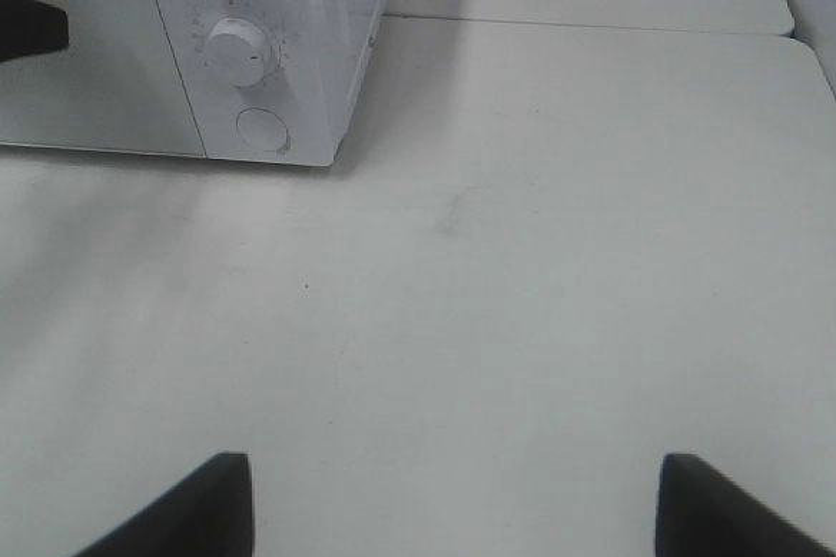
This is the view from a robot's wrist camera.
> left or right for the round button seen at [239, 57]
left
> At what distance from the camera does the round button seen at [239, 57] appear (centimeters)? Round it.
about 44 cm
